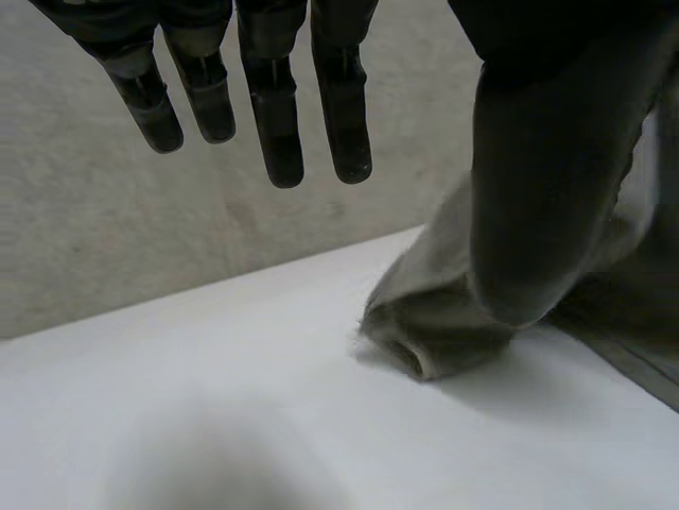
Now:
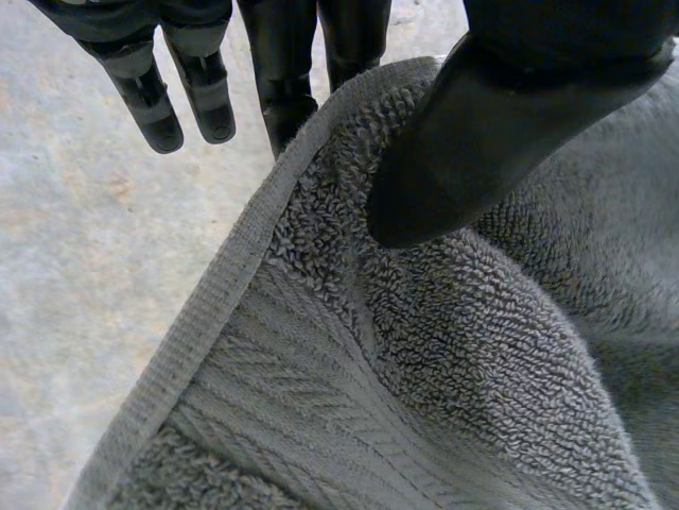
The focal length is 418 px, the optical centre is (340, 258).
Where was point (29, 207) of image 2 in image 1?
out of view
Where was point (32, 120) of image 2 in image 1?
out of view
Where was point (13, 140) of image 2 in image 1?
out of view
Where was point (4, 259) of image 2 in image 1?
out of view
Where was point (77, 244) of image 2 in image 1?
out of view
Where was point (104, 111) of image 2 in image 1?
out of view
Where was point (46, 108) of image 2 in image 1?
out of view
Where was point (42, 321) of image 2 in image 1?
out of view
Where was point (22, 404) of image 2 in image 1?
out of view
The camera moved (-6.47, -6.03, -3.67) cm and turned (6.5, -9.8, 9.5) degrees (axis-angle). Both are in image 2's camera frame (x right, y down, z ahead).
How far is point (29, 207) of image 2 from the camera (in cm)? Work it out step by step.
Match in image 1: out of view, so can't triangulate
Depth by eye: about 58.4 cm
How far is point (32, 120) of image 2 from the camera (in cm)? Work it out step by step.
Match in image 1: out of view, so can't triangulate
Depth by eye: about 58.6 cm
